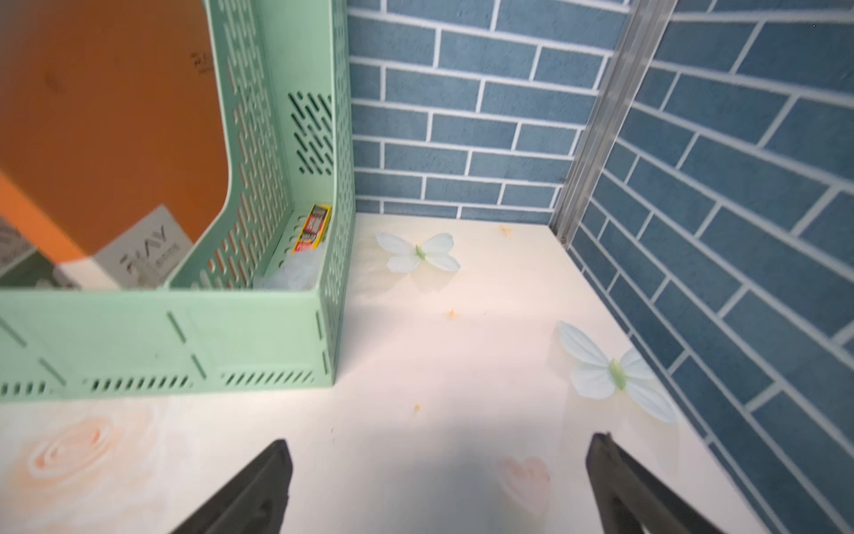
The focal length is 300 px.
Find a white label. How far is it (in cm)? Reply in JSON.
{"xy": [143, 254], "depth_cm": 19.2}
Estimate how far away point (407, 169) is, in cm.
42.7
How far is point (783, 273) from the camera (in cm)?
23.3
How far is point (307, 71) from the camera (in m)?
0.323
